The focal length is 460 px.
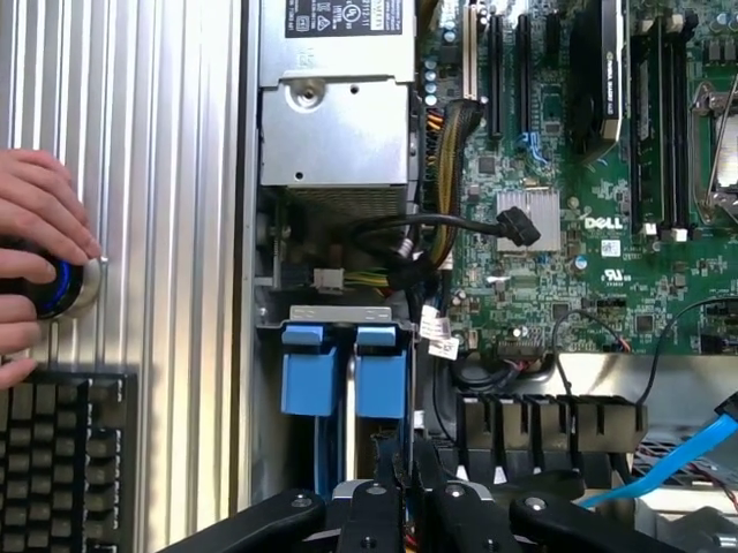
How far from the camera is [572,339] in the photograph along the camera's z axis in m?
0.324

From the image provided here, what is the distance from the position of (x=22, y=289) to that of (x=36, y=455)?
12.4cm

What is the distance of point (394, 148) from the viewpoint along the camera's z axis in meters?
0.190

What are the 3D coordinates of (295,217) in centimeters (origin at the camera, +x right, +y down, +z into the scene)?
(-3.6, -3.2, 22.6)

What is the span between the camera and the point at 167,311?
1.212 ft

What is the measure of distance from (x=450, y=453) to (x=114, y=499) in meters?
0.261

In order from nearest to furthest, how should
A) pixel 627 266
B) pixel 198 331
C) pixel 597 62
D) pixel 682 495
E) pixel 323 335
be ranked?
1. pixel 323 335
2. pixel 682 495
3. pixel 597 62
4. pixel 627 266
5. pixel 198 331

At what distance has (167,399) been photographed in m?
0.366

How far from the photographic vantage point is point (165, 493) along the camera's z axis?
0.362 metres

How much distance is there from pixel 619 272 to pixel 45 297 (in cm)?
42.8

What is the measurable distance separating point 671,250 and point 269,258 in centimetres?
28.5

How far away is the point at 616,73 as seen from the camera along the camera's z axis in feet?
0.852

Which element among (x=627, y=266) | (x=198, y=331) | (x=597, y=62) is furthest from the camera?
(x=198, y=331)

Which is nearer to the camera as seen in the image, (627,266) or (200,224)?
(627,266)

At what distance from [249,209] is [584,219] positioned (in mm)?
248

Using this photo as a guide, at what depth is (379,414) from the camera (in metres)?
0.195

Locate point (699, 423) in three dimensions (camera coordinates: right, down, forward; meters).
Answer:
(0.241, 0.103, 0.327)

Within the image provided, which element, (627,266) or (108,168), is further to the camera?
(108,168)

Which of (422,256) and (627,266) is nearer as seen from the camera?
(422,256)

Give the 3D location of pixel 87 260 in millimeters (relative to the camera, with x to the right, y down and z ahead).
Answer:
(-221, -16, 354)

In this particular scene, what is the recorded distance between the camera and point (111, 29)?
384 millimetres

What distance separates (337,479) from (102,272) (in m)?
0.278

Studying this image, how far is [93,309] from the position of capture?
0.373 meters
